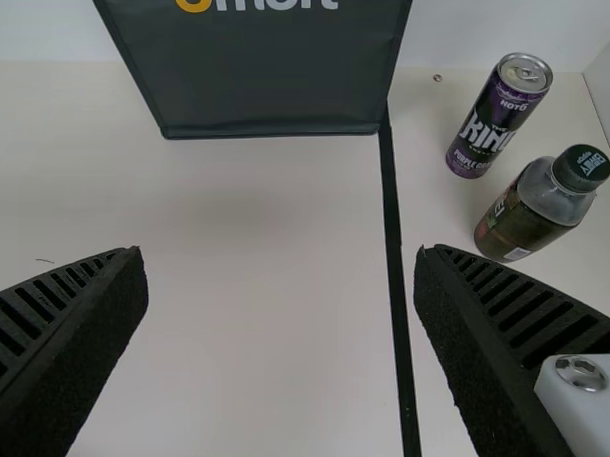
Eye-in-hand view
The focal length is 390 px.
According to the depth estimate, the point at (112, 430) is 15.0 in from the camera.
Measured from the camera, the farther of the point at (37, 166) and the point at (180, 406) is the point at (37, 166).
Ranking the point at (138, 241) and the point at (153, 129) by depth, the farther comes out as the point at (153, 129).
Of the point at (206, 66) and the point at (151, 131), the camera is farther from the point at (151, 131).
